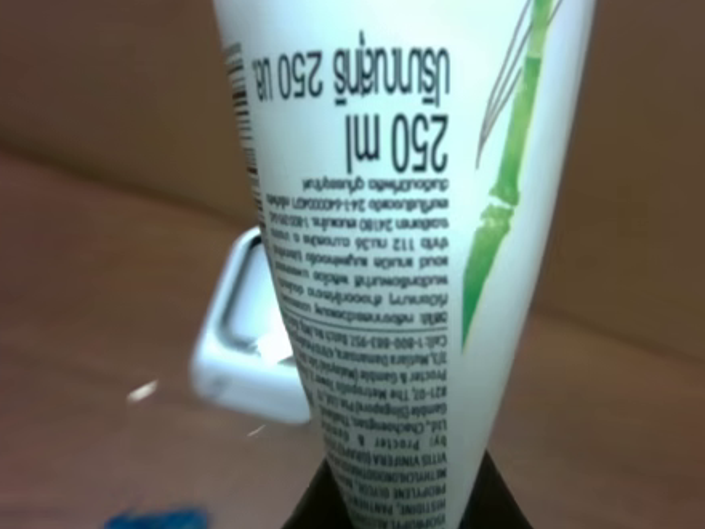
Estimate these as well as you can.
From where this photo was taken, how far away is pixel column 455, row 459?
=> 6.4cm
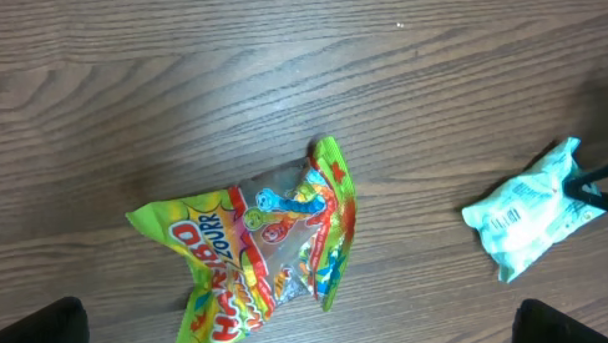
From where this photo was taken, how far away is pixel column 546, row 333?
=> 7.5cm
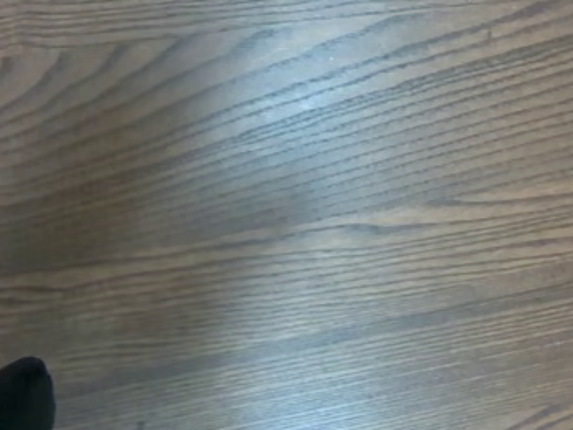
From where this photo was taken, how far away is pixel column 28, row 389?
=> 9.4cm
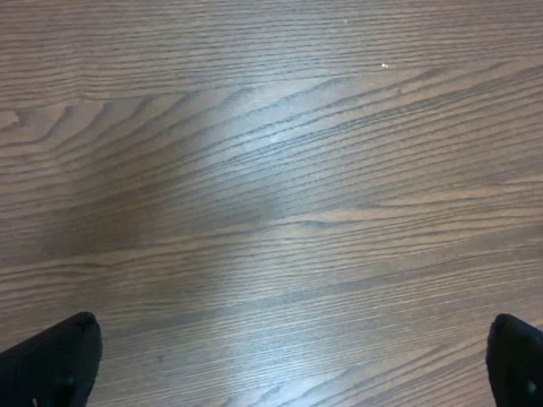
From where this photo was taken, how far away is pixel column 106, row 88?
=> 30.3cm
